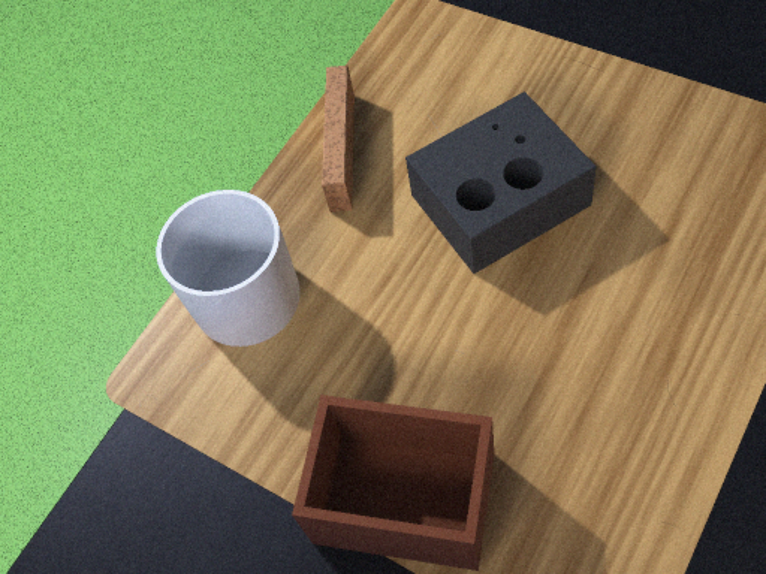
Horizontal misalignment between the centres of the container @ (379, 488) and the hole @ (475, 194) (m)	0.208 m
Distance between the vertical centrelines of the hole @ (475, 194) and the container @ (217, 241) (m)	0.178 m
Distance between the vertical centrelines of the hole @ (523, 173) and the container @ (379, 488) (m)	0.234 m
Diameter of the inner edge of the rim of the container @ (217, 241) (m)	0.078 m
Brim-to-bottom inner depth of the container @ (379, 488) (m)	0.057 m
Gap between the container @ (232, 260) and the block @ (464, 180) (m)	0.107 m
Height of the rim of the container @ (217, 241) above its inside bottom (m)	0.071 m
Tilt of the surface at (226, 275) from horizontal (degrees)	0 deg
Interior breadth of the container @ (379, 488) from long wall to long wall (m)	0.064 m
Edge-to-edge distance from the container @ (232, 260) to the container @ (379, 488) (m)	0.088 m
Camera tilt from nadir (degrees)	31 deg
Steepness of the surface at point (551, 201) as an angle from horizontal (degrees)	89 deg
